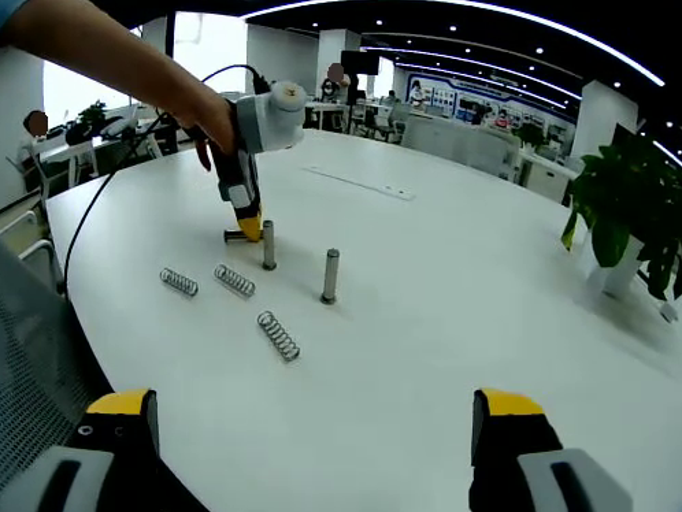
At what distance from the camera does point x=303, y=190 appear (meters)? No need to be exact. About 0.56 m
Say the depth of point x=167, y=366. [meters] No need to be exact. About 0.20 m
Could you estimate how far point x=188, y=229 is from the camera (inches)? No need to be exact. About 15 in
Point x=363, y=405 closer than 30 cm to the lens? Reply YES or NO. YES
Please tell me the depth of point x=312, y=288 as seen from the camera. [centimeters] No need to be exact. About 31 cm
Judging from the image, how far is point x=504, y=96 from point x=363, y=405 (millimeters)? About 7301 mm
